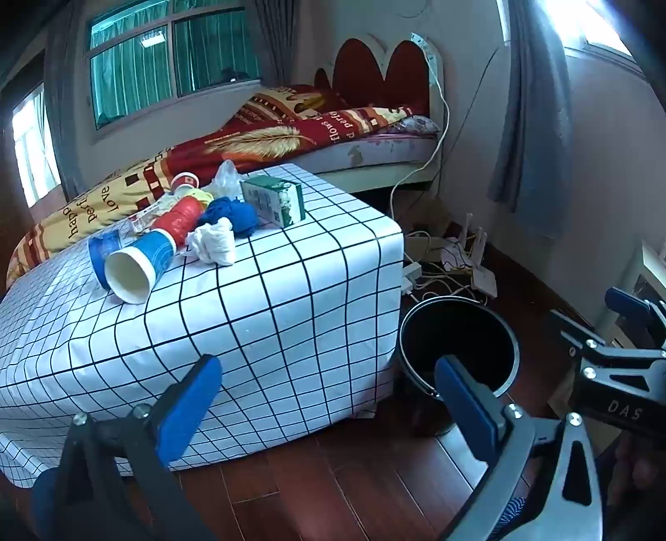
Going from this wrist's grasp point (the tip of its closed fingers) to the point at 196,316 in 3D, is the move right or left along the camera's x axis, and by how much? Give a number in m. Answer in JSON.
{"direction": "left", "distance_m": 0.130}

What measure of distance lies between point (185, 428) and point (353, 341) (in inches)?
11.79

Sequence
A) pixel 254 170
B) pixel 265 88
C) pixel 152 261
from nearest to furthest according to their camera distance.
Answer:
pixel 152 261
pixel 254 170
pixel 265 88

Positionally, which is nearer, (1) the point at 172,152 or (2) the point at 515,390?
(2) the point at 515,390

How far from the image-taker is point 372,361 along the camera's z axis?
0.387 meters

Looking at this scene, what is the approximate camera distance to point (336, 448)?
478 mm

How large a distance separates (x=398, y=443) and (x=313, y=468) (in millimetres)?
196

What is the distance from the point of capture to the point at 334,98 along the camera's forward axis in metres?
1.323

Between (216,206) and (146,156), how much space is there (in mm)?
2046

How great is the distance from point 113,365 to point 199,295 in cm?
13.9

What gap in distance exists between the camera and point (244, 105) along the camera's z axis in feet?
5.002

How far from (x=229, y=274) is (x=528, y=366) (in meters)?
0.815

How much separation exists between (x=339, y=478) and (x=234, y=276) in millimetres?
469

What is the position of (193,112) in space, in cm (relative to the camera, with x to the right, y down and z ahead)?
(-108.9, -140.7, 152.9)

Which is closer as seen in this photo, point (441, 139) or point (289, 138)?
point (289, 138)

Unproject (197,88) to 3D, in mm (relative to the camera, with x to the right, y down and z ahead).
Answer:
(-1106, -1678, 1489)

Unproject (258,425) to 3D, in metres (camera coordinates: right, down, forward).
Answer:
(-0.118, 0.249, 0.384)

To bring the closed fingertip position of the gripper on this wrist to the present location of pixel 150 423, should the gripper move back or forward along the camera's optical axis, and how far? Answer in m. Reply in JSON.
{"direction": "back", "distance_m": 0.070}

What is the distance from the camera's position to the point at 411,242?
92.2cm

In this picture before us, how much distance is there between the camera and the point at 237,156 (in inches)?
25.49

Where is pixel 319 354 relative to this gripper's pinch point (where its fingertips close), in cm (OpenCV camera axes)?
(-0.9, 6.7, 22.0)

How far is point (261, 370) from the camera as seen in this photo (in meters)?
0.312

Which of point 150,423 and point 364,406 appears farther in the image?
point 364,406

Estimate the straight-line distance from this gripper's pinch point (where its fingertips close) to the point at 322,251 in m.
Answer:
0.160

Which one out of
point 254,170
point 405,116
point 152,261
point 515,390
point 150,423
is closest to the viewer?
point 150,423

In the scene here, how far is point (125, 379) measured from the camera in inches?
8.27

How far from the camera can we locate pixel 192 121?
1.566 meters
